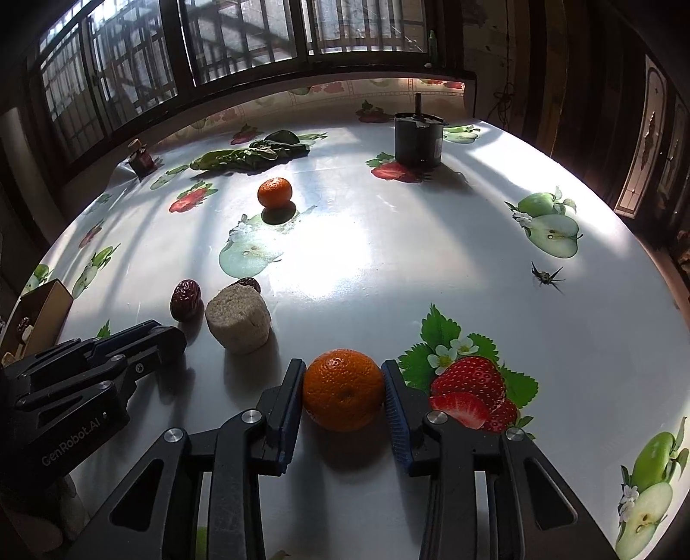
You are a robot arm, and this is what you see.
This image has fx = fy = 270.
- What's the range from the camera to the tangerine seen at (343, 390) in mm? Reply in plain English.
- I'd say 96 mm.
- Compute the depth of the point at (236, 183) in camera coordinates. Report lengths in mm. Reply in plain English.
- Looks like 289 mm.
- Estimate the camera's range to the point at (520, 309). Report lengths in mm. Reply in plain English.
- It's 139 mm away.
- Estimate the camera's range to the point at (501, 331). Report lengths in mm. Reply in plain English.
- Approximately 132 mm.
